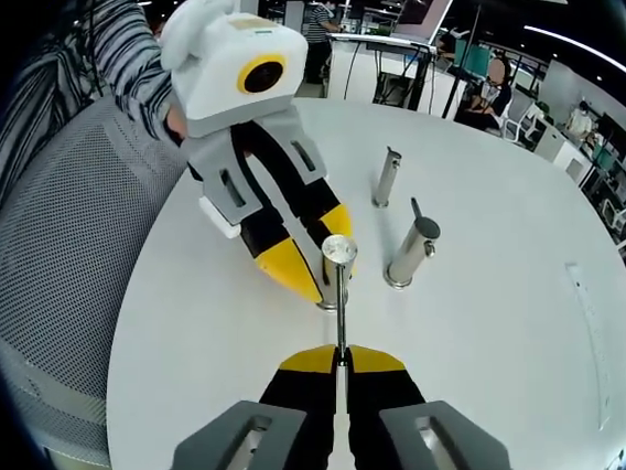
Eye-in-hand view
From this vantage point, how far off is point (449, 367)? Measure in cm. 13.5 cm
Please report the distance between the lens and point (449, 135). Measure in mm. 401 mm
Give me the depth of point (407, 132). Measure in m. 0.375 m
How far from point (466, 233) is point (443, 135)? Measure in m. 0.284 m
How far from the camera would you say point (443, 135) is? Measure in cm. 39.6 cm
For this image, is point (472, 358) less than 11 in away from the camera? yes
